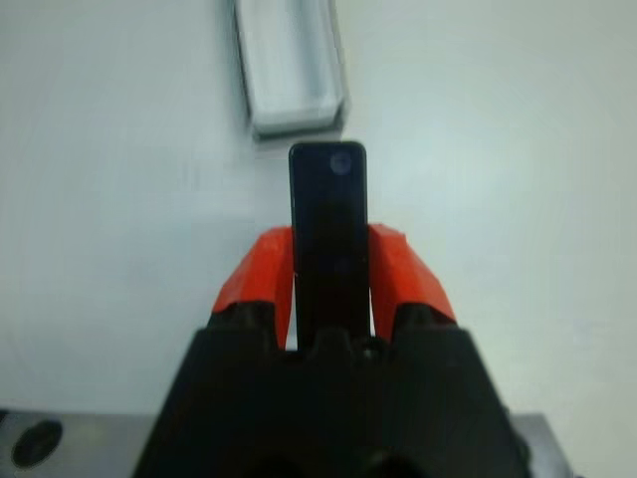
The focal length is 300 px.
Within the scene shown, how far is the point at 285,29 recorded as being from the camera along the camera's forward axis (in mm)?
160

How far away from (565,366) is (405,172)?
149 millimetres

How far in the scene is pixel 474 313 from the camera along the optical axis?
0.171 meters

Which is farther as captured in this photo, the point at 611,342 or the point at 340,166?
the point at 611,342

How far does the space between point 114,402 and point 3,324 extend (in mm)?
69

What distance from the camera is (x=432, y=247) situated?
173mm

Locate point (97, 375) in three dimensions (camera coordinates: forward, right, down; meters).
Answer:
(0.147, -0.116, 0.059)

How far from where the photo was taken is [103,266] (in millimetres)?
155

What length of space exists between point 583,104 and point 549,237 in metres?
0.097

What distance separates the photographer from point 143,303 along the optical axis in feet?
0.507

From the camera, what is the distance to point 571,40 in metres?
0.197

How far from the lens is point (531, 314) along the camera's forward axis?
0.175 m

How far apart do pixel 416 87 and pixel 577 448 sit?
0.770ft

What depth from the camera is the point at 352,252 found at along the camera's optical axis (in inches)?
4.40

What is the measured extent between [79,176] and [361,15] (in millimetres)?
191

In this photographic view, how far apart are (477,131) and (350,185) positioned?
0.124m

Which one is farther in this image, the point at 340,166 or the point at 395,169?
the point at 395,169

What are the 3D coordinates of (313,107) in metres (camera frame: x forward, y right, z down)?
(0.154, -0.008, -0.078)

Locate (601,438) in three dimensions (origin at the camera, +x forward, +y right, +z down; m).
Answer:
(0.170, 0.162, 0.107)

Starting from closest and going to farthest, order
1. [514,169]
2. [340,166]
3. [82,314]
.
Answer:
[340,166] → [82,314] → [514,169]

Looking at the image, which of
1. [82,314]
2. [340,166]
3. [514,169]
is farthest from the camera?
[514,169]

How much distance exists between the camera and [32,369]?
14.3 cm

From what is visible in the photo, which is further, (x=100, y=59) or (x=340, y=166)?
(x=100, y=59)
